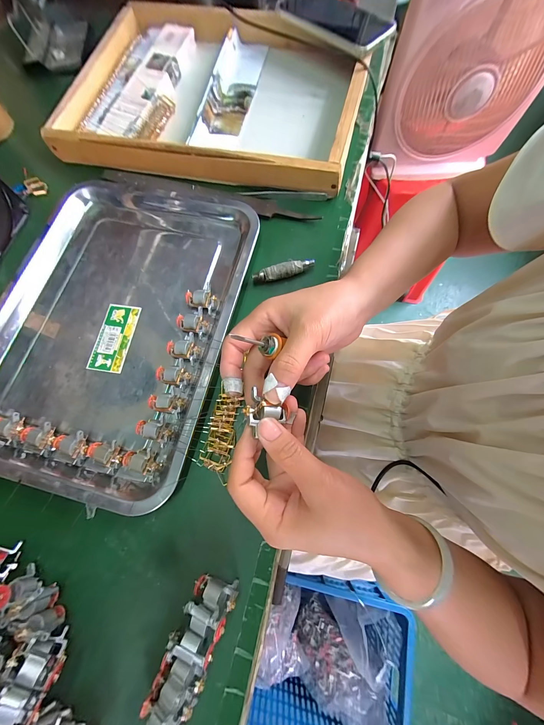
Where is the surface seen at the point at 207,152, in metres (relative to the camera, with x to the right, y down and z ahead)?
(-0.079, -0.258, 0.332)

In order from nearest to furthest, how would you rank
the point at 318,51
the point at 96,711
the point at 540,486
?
1. the point at 540,486
2. the point at 96,711
3. the point at 318,51

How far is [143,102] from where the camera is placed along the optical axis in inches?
15.27

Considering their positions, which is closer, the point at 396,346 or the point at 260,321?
the point at 260,321

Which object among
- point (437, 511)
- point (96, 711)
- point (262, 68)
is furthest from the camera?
point (262, 68)

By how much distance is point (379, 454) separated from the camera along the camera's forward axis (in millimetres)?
369

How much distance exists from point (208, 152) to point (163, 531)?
42.1 centimetres

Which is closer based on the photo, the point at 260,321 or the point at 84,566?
the point at 260,321

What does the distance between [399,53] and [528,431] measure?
68.6 centimetres

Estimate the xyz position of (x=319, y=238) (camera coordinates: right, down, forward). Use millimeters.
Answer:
(58, -152, 329)

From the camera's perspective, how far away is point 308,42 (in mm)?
400

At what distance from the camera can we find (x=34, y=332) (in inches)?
12.18

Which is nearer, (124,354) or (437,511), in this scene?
(124,354)

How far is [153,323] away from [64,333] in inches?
3.92

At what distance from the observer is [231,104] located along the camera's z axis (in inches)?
16.00

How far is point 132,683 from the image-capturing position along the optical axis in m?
0.213

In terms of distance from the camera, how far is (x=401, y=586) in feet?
0.583

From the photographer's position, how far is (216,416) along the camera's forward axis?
256 millimetres

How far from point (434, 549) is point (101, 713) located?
0.284 m

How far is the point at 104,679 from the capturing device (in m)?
0.215

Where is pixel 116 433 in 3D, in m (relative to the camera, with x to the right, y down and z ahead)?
(-0.156, 0.071, 0.272)

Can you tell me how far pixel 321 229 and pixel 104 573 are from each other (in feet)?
1.366
